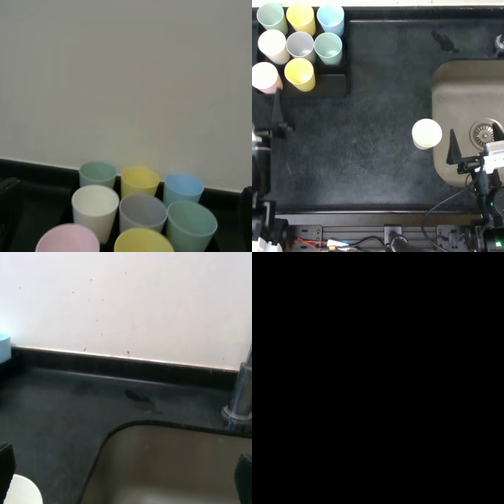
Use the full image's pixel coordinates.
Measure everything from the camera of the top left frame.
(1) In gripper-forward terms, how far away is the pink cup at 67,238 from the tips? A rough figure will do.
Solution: 5 in.
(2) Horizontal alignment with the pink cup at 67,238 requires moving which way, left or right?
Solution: Left.
